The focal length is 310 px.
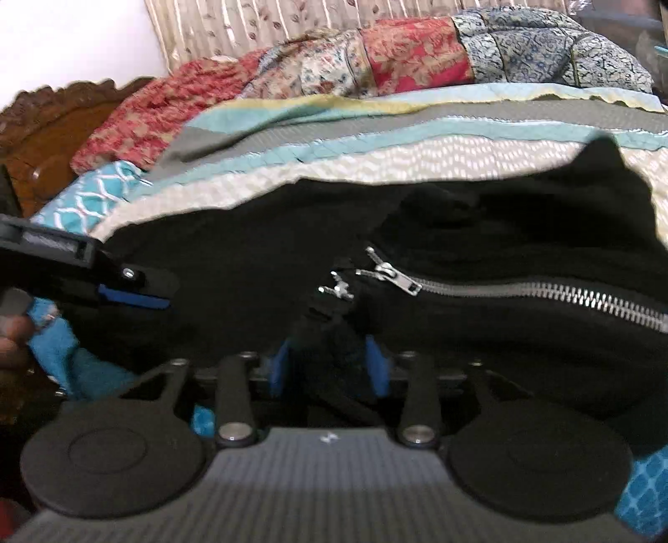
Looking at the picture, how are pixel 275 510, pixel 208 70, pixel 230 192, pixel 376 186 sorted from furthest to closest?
pixel 208 70 > pixel 230 192 > pixel 376 186 > pixel 275 510

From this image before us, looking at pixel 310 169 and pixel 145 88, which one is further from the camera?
pixel 145 88

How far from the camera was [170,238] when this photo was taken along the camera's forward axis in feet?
1.203

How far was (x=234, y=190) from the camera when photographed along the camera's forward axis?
0.472 metres

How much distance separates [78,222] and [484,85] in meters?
1.039

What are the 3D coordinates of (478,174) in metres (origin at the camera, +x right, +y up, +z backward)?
(0.149, 0.096, -0.276)

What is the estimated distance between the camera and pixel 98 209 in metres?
0.698

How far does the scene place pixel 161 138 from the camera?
866mm

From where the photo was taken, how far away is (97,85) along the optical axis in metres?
0.838

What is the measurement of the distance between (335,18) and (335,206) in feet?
3.904

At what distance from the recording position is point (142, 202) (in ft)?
2.177

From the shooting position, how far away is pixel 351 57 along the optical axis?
587 mm

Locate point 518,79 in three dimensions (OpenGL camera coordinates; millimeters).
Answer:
(405, 409, -484)

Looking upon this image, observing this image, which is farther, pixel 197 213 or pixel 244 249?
pixel 197 213

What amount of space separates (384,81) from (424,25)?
0.187 meters

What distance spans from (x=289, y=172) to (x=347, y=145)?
0.104 meters

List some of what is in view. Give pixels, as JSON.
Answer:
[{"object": "silver zipper", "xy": [522, 293]}]

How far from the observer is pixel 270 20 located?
3.379 feet
